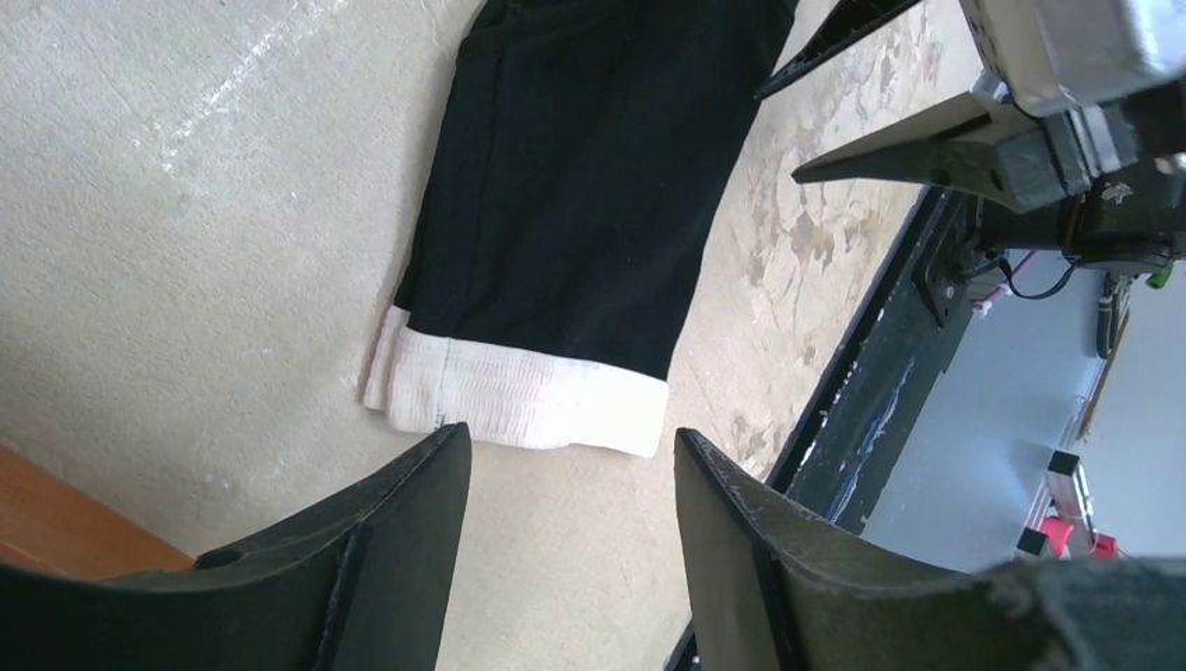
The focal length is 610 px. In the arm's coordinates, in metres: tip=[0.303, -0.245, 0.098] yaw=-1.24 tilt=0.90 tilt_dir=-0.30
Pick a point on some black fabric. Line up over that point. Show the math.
Black fabric: pixel (603, 108)
Where the gripper would land: (447, 381)
Error right in the picture ~ 0.071 m
Error up in the picture ~ 0.100 m
Picture right, in the arm's axes = (cos(yaw), sin(yaw)) = (cos(-1.24), sin(-1.24)) = (0.325, -0.946)
Picture up, in the arm's axes = (-sin(yaw), cos(yaw)) = (0.946, 0.325)
Move = error right * picture right + error up * picture up = 0.071 * (0.325, -0.946) + 0.100 * (0.946, 0.325) = (0.118, -0.035) m
New position = tip + move = (0.303, -0.245) + (0.118, -0.035) = (0.421, -0.280) m
Distance to move = sqrt(0.118**2 + (-0.035)**2) = 0.123 m
Lined up before the move (within 0.02 m)? 0.123 >= 0.02, so no
